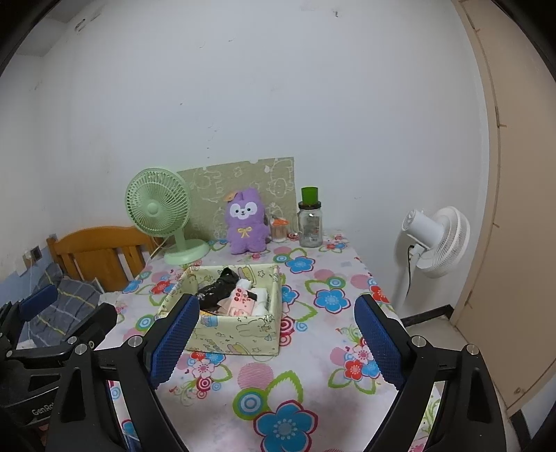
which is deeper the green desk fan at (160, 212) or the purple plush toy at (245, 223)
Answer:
the purple plush toy
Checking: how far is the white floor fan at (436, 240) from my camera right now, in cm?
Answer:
around 61.8 cm
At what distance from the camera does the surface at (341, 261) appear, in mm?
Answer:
around 584 mm
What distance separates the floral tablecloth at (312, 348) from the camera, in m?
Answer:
around 0.330 m
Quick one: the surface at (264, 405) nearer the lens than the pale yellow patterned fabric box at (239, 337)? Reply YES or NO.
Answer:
YES
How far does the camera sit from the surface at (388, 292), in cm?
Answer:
around 94.9 cm
